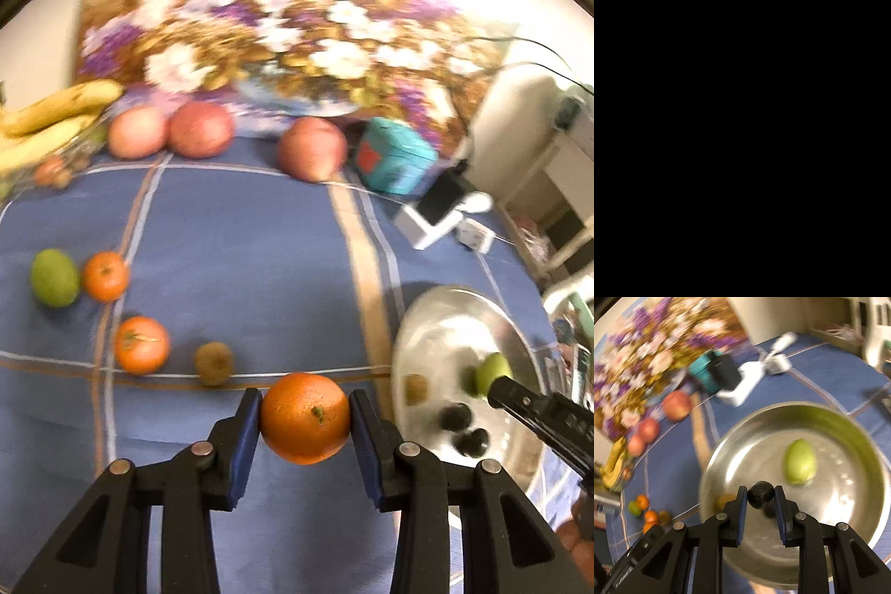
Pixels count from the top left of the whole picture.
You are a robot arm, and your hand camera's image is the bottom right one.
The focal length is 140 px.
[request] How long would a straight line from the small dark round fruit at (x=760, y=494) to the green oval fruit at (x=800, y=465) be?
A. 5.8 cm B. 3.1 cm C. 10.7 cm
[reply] A
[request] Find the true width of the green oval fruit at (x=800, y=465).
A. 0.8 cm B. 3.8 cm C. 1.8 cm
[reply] B
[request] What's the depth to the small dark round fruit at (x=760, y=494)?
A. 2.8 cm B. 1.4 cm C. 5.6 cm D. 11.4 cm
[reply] D
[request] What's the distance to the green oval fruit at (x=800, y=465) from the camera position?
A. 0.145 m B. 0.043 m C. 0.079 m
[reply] A
